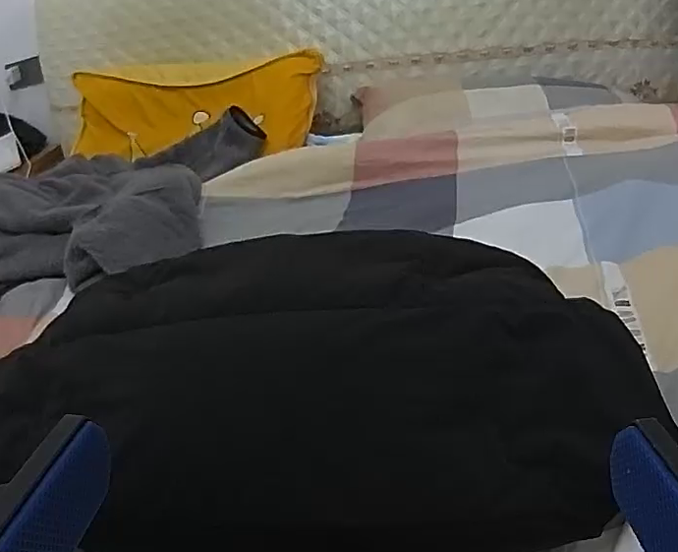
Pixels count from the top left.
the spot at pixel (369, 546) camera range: 0.359m
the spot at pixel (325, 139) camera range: 1.344m
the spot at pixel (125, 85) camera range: 1.367m
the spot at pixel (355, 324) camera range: 0.429m
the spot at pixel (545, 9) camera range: 1.281m
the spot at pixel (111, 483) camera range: 0.374m
